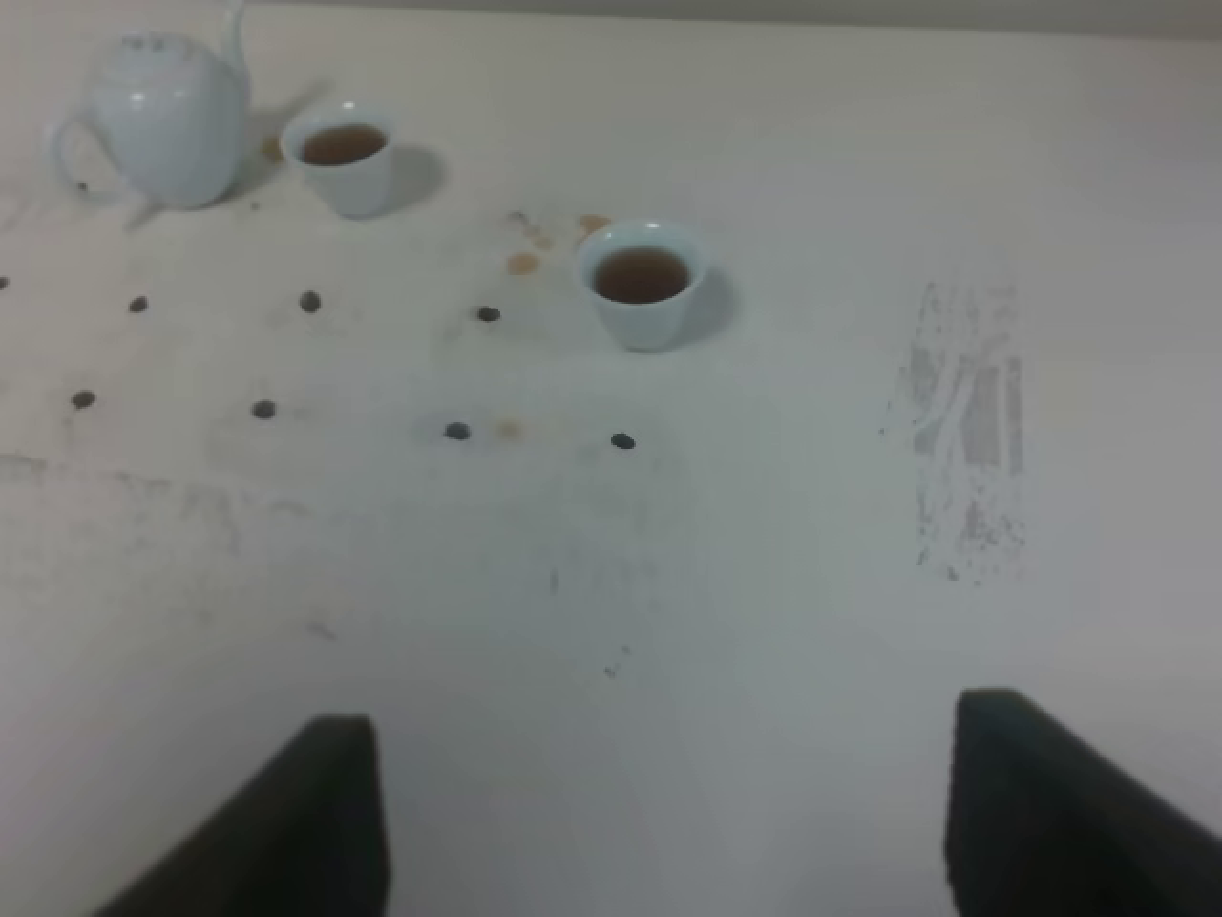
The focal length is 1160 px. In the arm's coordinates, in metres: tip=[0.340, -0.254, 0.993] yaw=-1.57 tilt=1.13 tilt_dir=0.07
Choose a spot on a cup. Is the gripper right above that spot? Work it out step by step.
Cup: pixel (642, 325)
Spot straight below the gripper: below the picture
Offset right in the picture ≈ -0.010 m
Offset up in the picture ≈ 0.321 m
Picture right, in the arm's axes = (cos(yaw), sin(yaw)) = (cos(-1.57), sin(-1.57)) = (0.001, -1.000)
Picture up, in the arm's axes = (-sin(yaw), cos(yaw)) = (1.000, 0.001)
Move = offset right · picture right + offset up · picture up = -0.010 · (0.001, -1.000) + 0.321 · (1.000, 0.001) = (0.321, 0.010) m
New position = tip + move = (0.340, -0.254) + (0.321, 0.010) = (0.661, -0.244) m
Length of the move = √(0.321² + 0.010²) = 0.321 m
Lined up (within 0.02 m)? 0.321 ≥ 0.02, so no
